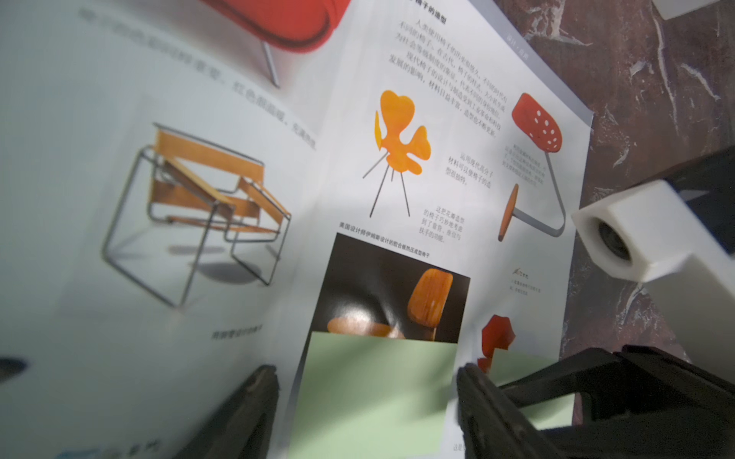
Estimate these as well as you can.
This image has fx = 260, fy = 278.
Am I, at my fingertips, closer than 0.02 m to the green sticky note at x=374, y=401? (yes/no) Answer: no
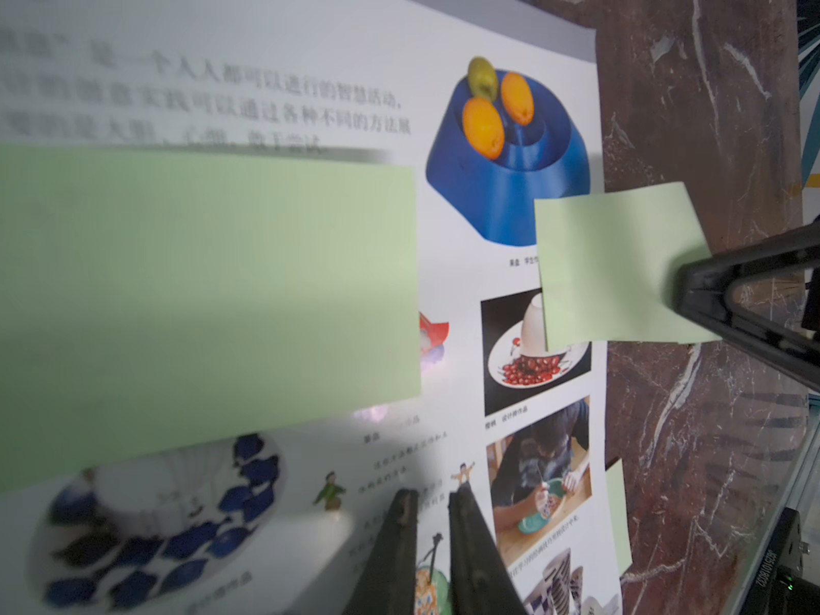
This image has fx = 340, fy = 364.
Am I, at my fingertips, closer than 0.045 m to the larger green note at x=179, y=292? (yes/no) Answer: no
